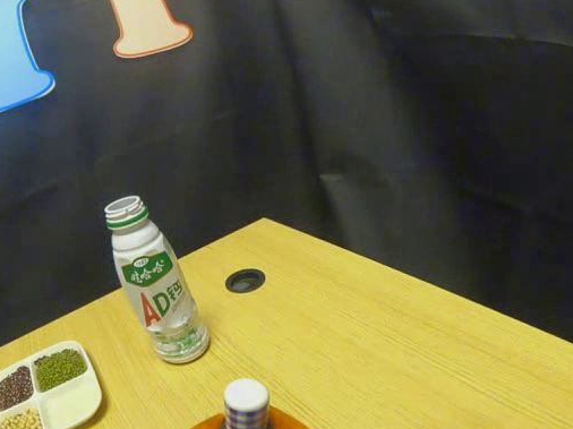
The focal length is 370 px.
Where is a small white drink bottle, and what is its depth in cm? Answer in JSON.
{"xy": [157, 283], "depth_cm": 31.7}
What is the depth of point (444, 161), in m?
0.627
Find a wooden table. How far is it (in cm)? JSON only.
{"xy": [443, 391], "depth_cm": 27.3}
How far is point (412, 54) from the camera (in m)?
0.542
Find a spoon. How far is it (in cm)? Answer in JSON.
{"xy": [246, 422], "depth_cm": 10.5}
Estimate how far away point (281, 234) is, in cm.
61.7
